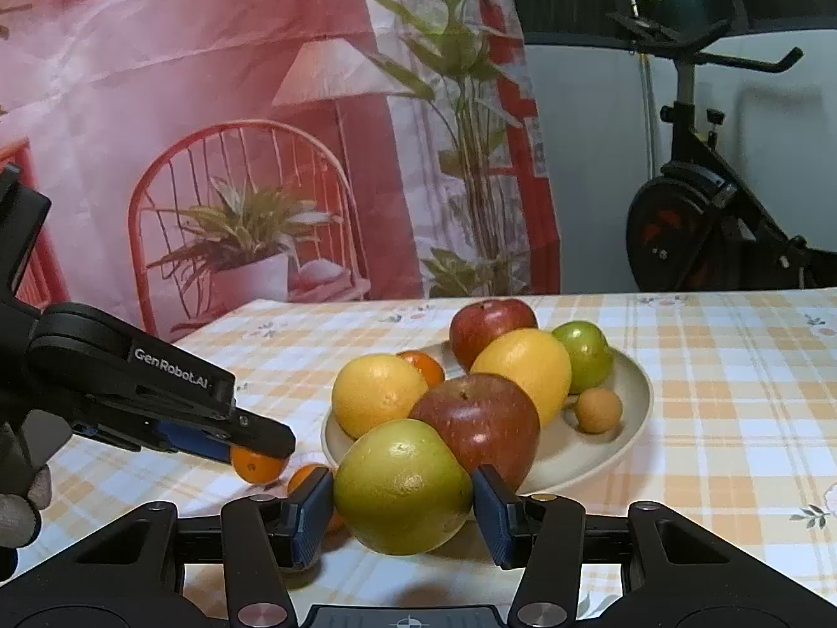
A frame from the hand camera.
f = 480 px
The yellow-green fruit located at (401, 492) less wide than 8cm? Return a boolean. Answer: true
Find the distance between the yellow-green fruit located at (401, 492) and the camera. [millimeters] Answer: The yellow-green fruit located at (401, 492) sits about 121mm away.
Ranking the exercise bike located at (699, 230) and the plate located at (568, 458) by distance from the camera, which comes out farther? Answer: That would be the exercise bike.
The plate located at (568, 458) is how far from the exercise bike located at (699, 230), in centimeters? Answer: roughly 116.3cm
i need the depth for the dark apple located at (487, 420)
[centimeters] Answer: The camera is 19.2cm from the dark apple located at (487, 420).
